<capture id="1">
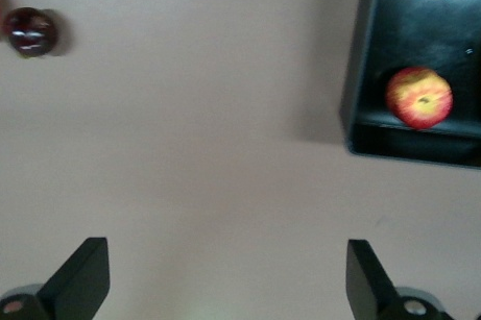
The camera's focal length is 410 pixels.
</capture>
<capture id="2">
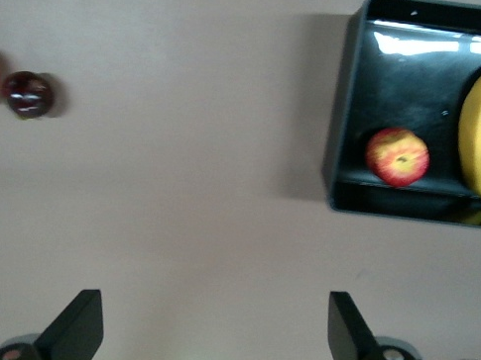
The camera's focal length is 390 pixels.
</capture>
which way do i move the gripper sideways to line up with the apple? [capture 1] right
